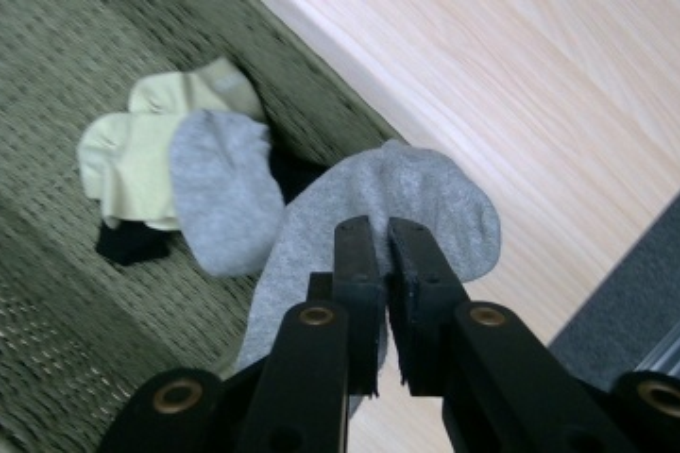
Question: The woven basket at 67,325 won't move. To reach it, does the grey sock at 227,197 go up or down in the image?
Answer: down

Question: If you use the grey sock as a reference, is the woven basket at 67,325 on the left or the right in the photo?
Answer: left

